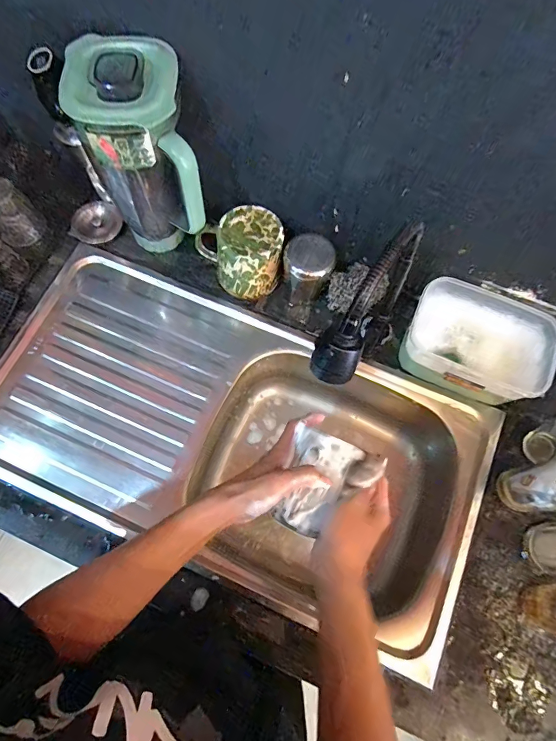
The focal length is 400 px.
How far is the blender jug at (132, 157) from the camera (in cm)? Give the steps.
Endpoints: (109, 36), (150, 253)
Physical size ~ 31.4 cm
Size in pixels = sqrt((150 - 109)**2 + (253 - 36)**2) = 221 px
Depth = focal length * physical size / size in pixels = 400 * 31.4 / 221 = 56.8 cm
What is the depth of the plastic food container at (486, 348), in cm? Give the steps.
Endpoints: (412, 316), (555, 373)
Physical size ~ 23.0 cm
Size in pixels = sqrt((555 - 412)**2 + (373 - 316)**2) = 154 px
Depth = focal length * physical size / size in pixels = 400 * 23.0 / 154 = 59.7 cm
